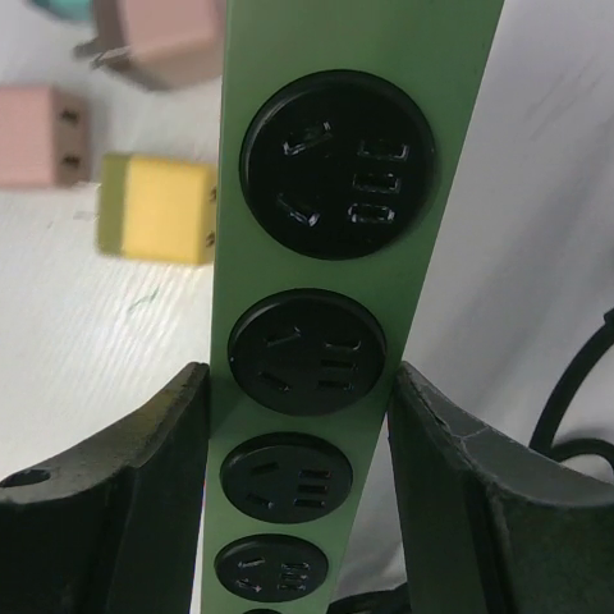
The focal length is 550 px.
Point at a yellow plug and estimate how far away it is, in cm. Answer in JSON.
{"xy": [156, 224], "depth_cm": 21.2}
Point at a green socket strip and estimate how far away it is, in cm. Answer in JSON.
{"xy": [357, 51], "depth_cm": 9.5}
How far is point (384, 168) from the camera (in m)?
0.104
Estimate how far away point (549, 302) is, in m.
0.214
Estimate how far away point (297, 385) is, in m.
0.134
